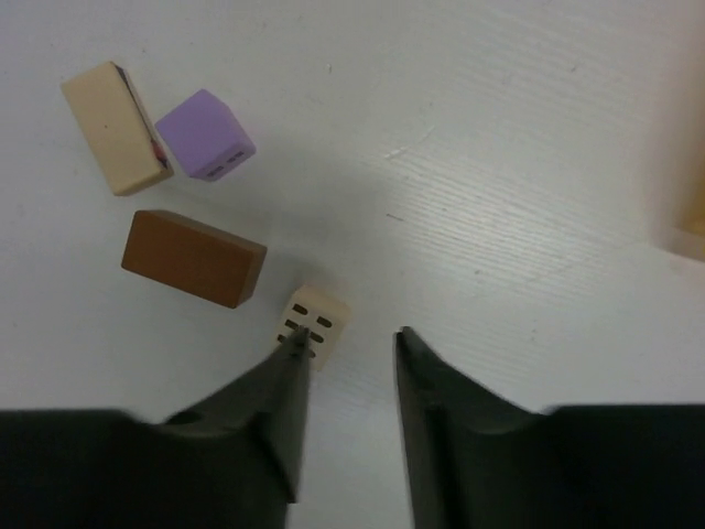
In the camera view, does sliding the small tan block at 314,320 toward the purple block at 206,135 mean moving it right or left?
left
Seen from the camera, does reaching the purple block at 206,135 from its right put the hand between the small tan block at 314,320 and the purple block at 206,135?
yes
